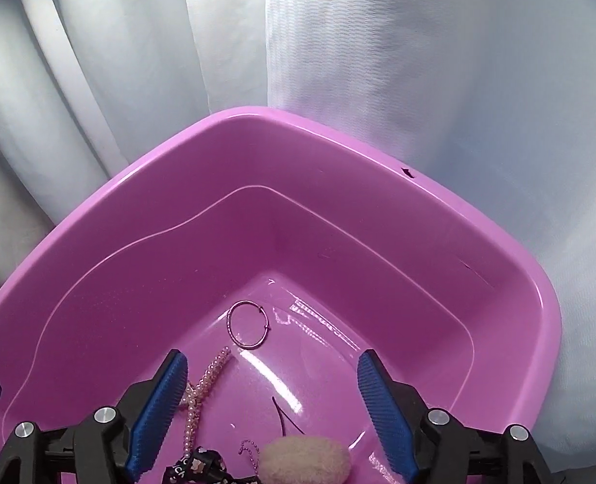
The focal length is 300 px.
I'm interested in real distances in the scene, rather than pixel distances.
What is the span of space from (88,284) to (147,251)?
5.4cm

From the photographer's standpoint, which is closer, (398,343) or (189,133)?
(189,133)

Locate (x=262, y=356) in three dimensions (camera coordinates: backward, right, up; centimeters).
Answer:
(-27.5, -3.4, -11.1)

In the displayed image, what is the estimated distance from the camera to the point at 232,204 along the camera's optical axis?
0.818 ft

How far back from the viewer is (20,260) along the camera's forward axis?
304 millimetres

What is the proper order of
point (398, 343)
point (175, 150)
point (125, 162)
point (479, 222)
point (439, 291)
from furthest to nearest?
point (125, 162) → point (398, 343) → point (175, 150) → point (439, 291) → point (479, 222)

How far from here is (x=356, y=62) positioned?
129 mm

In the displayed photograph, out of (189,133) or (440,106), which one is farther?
(189,133)

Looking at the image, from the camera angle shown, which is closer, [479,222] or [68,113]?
[479,222]

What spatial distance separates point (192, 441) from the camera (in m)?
0.223

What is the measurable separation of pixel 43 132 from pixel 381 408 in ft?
1.270

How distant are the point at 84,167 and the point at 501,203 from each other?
44.2cm

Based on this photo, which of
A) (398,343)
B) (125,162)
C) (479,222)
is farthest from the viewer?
(125,162)

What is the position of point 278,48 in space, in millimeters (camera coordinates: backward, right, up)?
(-165, -10, 127)

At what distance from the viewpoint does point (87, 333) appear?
0.627 ft

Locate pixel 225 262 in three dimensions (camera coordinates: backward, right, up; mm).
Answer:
(-284, -70, -20)

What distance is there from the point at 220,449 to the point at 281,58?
0.320 meters

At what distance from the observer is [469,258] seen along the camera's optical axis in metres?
0.136

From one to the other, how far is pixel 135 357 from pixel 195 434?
97mm

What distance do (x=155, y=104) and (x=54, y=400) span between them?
1.148 feet

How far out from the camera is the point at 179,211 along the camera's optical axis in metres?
0.217

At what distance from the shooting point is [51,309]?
159mm

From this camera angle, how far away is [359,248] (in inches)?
7.83
